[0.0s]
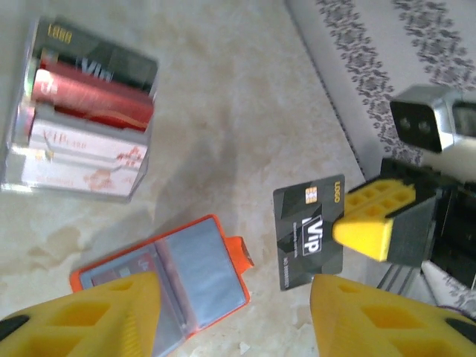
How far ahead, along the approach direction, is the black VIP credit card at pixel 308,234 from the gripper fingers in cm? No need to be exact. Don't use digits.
Ten centimetres
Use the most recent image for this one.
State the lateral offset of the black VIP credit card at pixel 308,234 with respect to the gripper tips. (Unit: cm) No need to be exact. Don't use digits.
Right by five centimetres
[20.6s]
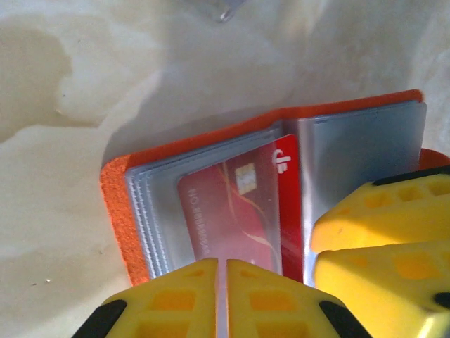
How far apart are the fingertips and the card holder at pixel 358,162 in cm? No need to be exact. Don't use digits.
Eight centimetres
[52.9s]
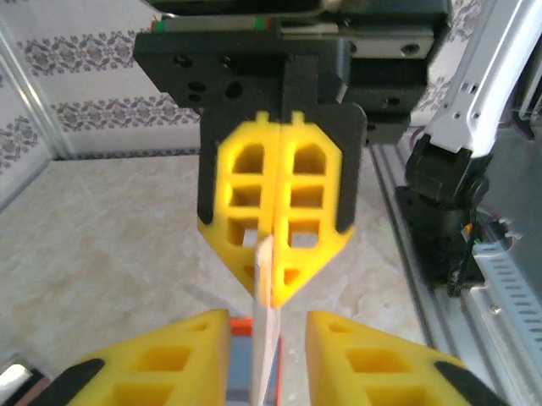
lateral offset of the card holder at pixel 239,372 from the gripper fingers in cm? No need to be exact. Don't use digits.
Left by three centimetres
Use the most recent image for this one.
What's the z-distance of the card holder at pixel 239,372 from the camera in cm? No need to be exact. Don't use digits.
Thirty-four centimetres
